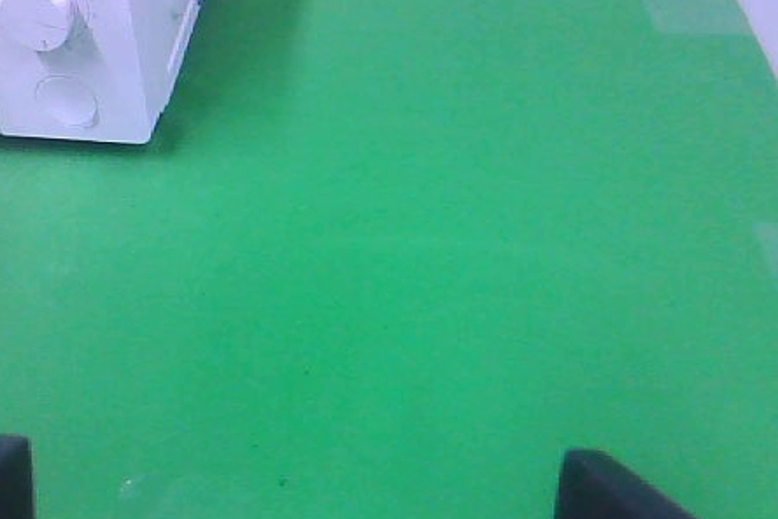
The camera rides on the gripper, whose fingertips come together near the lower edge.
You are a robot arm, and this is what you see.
Operator: how far should the hand go to the side and up or down to be in front of the round dial near (41, 16)
Measure in inches.
Robot: left 4.9 inches, up 1.4 inches
Operator: By how much should the gripper move forward to bring its tips level with the round dial near (41, 16), in inches?
Robot: 14.4 inches
Operator: Tell me the distance from the viewpoint to the round button near (63, 97). Measure in inches.
Robot: 19.7 inches
